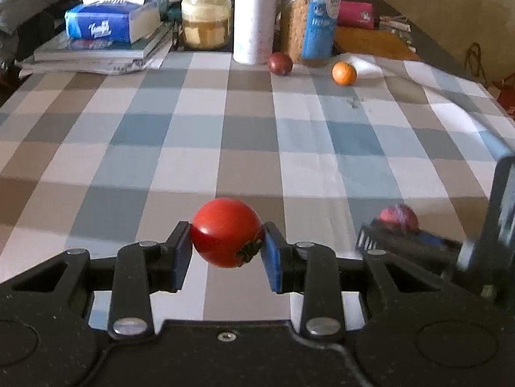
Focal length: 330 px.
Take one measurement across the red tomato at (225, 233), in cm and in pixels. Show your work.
Actual size ≈ 3.0 cm
Endpoints: (202, 257), (251, 208)
Apparent size = √((251 − 202)² + (257 − 208)²) = 69 px
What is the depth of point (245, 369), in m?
0.05
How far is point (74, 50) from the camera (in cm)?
52.9
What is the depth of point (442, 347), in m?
0.05
